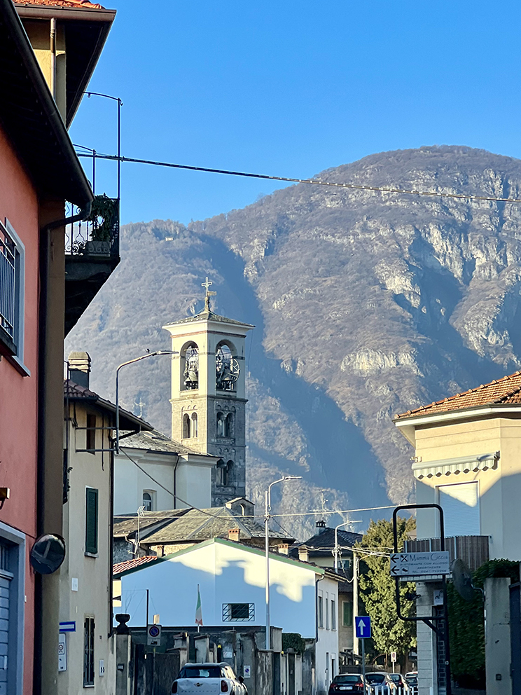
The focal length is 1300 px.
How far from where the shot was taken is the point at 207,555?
64204mm

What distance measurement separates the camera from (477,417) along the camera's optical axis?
37.9m

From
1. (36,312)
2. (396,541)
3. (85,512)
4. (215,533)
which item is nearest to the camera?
(36,312)

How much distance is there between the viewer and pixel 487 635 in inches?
692

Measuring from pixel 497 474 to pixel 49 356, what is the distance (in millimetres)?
21579

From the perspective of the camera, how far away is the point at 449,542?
37.3 m

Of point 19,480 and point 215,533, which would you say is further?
point 215,533

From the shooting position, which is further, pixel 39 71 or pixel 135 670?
pixel 135 670

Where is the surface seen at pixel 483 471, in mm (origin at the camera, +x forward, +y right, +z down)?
(37745, 6479, 3590)

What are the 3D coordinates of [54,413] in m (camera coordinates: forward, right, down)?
(18.54, -2.93, 0.93)

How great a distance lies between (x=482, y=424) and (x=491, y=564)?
17401 millimetres

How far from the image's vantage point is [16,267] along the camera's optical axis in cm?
1574

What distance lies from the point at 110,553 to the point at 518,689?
19.1 m

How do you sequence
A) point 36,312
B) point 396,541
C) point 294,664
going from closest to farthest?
point 36,312, point 396,541, point 294,664

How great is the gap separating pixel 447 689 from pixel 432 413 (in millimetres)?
17407

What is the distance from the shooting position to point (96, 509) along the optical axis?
107ft

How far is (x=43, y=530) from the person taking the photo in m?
18.2

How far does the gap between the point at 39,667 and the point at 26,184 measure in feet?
21.7

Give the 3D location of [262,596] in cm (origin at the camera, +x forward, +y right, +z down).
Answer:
(6401, 12, 1230)

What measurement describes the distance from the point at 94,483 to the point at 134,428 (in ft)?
5.62

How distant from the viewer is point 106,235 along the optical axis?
69.4 feet

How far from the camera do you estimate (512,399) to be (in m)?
37.6

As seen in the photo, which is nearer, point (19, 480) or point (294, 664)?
point (19, 480)
